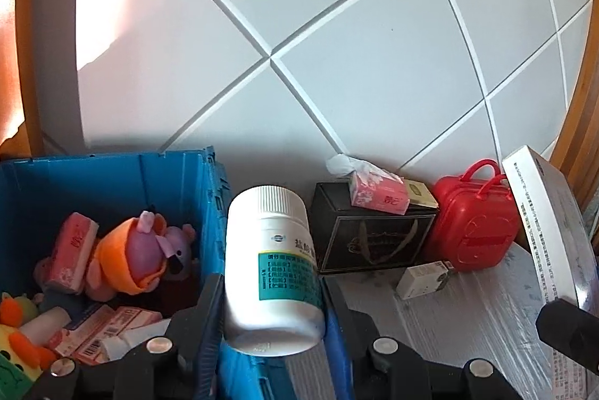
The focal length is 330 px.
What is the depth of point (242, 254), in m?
0.110
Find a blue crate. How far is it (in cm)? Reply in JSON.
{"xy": [4, 181], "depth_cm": 42.2}
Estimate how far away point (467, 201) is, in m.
0.649
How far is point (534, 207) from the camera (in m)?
0.109
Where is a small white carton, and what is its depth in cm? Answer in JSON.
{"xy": [422, 280], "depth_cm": 66.1}
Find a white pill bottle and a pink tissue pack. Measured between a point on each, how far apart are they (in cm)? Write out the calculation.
White pill bottle: at (273, 267), depth ≈ 10.3 cm
Pink tissue pack: at (379, 189), depth ≈ 62.2 cm
Offset in the image plane ≈ 22.3 cm
Depth offset = 62.2 - 10.3 = 51.9 cm
Total distance = √(offset in the image plane² + depth offset²) = √(22.3² + 51.9²) = 56.5 cm
